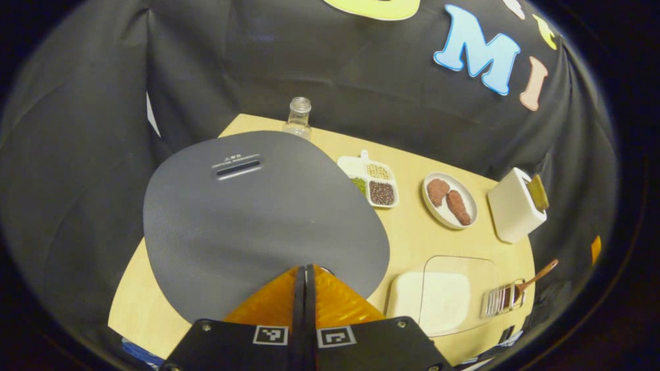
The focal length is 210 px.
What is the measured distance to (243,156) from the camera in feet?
0.684

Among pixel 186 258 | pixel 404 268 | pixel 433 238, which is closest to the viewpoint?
pixel 186 258

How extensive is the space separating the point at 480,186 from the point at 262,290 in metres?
0.945

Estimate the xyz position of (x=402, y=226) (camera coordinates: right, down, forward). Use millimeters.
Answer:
(183, 118, 496)

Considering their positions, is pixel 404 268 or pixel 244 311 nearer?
pixel 244 311

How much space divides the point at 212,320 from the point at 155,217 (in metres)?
0.145

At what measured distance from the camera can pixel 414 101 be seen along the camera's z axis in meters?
0.643

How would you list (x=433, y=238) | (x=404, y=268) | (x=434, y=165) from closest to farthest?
(x=404, y=268), (x=433, y=238), (x=434, y=165)

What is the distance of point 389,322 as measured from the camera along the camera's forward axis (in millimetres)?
69

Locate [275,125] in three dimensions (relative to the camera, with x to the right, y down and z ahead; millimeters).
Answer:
(-189, -240, 686)

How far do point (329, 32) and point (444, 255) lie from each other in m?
0.764

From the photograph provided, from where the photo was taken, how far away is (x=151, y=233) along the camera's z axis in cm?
13.5

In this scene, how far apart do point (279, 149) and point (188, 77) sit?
635 millimetres

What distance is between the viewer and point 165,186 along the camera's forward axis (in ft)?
0.544

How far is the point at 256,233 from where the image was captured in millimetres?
165

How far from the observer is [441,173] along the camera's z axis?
2.136ft

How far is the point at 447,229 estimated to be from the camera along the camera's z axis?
0.523 meters

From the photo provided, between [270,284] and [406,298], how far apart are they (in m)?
0.340

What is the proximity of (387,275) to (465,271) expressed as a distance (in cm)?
25.2

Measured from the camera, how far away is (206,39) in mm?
412

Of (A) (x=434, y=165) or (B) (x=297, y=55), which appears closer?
(B) (x=297, y=55)

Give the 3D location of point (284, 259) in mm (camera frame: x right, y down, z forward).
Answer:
(-36, 69, 157)

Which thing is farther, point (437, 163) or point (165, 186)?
point (437, 163)
